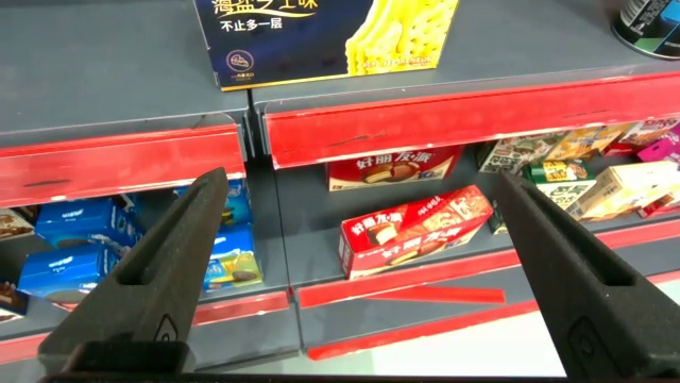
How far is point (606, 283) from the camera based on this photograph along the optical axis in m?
0.077

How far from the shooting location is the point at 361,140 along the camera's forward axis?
0.836ft

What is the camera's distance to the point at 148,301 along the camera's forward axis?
0.232ft

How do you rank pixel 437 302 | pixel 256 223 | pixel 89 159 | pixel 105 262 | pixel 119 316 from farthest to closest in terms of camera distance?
pixel 437 302, pixel 256 223, pixel 105 262, pixel 89 159, pixel 119 316

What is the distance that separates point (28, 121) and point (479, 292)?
96.1 centimetres

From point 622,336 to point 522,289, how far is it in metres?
0.999

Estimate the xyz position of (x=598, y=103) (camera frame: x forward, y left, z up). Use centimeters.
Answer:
(27.5, -21.3, 7.3)

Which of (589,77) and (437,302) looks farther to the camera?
(437,302)

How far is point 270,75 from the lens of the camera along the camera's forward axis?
0.775ft

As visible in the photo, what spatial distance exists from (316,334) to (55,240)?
58.7cm

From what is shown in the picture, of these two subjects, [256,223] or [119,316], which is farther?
[256,223]

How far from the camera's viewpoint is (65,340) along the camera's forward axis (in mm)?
61

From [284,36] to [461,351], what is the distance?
1.046 m

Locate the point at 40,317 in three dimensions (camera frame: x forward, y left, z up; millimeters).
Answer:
(511, 443, -185)

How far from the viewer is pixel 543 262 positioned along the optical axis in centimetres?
9.2

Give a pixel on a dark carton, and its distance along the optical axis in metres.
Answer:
[319, 37], 0.219 metres

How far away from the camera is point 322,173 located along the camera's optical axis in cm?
67.9

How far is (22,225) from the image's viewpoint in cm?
54.8
